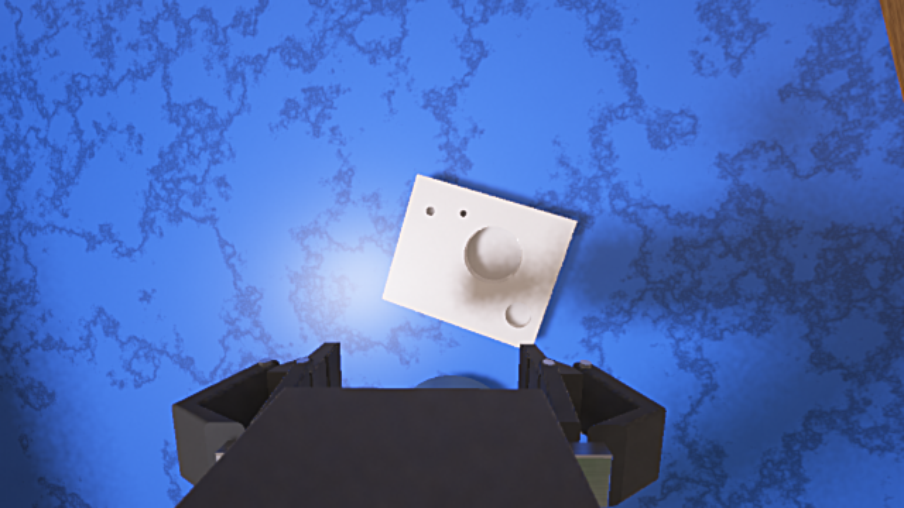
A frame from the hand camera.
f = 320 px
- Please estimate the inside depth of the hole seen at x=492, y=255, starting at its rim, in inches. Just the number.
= 0.7
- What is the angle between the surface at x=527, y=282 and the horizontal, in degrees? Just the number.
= 0
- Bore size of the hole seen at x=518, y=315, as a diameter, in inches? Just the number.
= 0.8
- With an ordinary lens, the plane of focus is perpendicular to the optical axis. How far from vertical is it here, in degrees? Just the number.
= 79
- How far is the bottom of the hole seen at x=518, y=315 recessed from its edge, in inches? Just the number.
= 0.3
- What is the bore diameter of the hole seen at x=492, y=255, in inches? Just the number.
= 1.7
